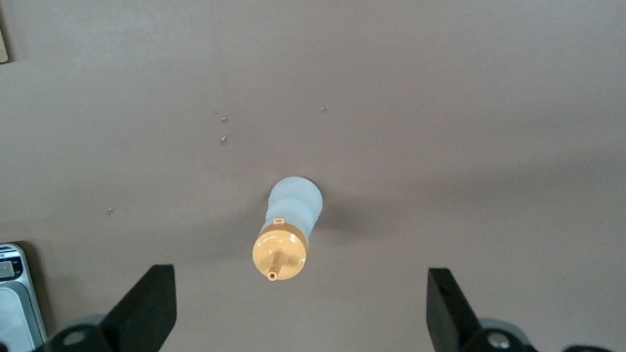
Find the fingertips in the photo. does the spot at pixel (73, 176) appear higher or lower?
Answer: The spot at pixel (73, 176) is higher in the photo.
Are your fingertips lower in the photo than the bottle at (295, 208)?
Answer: Yes.
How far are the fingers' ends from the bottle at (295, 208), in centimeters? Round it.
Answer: My estimate: 32 cm.
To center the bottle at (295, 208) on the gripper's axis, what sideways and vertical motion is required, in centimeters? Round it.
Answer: Shift 3 cm left and 7 cm down.
